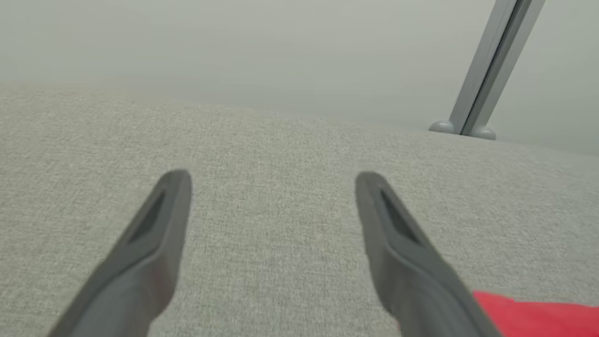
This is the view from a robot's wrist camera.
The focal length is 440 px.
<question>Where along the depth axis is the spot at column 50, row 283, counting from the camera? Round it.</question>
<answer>21 centimeters</answer>
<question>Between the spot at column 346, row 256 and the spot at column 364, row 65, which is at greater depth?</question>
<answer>the spot at column 364, row 65</answer>
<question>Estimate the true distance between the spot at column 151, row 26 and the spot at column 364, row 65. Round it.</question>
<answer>34 centimeters</answer>
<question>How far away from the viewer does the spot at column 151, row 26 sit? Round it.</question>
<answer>65 centimeters</answer>
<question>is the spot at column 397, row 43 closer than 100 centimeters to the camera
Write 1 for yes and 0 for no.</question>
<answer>1</answer>
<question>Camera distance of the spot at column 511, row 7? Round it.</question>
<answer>62 centimeters</answer>
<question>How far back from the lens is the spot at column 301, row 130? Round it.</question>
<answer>38 centimeters</answer>
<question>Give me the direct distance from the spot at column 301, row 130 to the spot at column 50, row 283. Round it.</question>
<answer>23 centimeters</answer>
